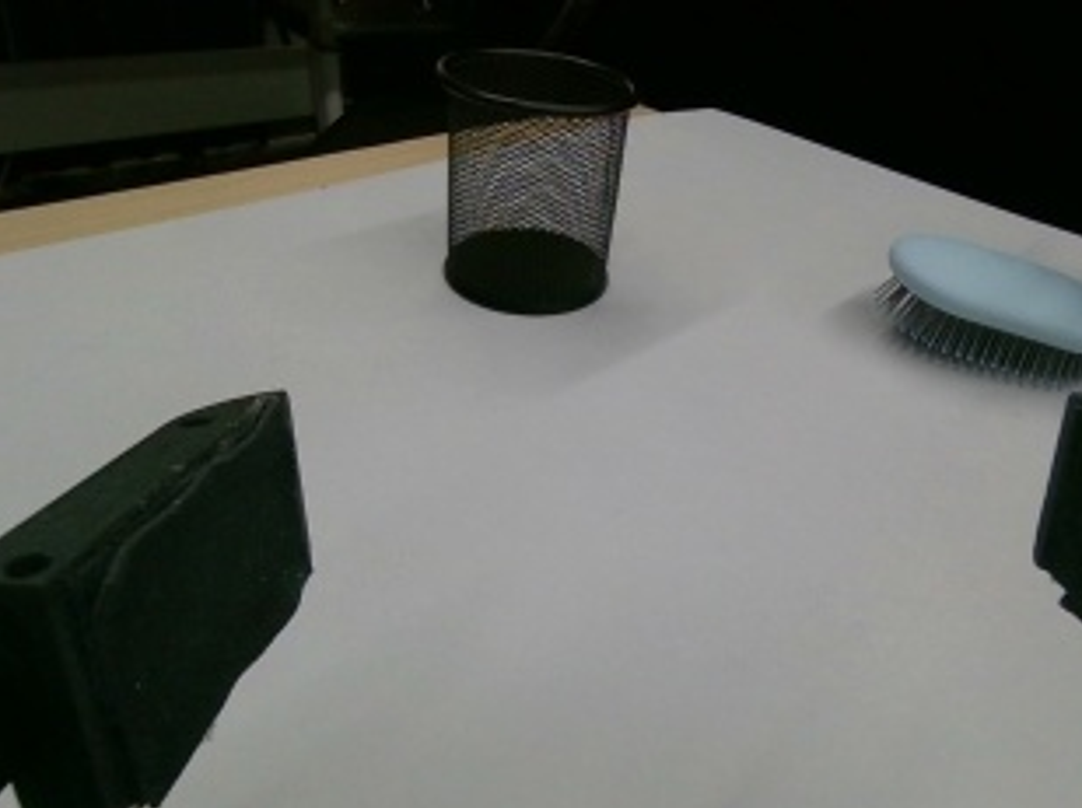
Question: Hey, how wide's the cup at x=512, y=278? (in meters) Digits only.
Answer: 0.075

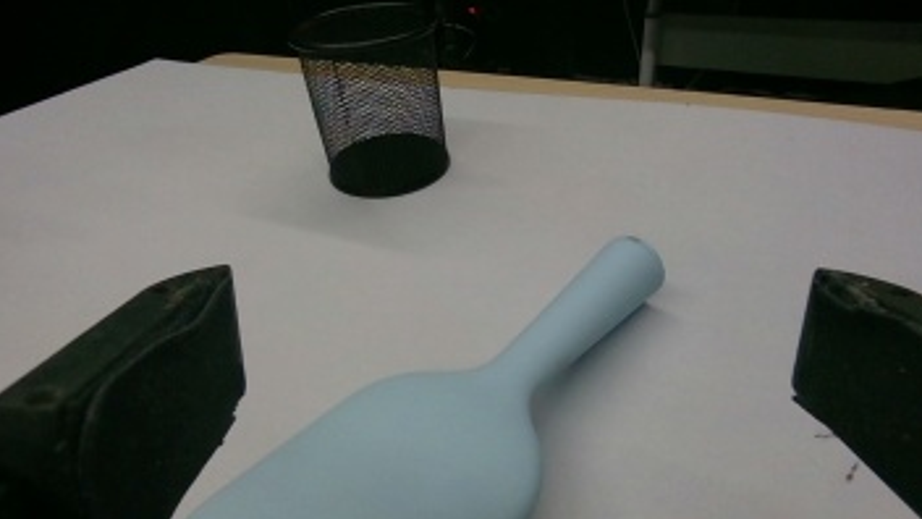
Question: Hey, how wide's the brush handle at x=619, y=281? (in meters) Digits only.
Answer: 0.022

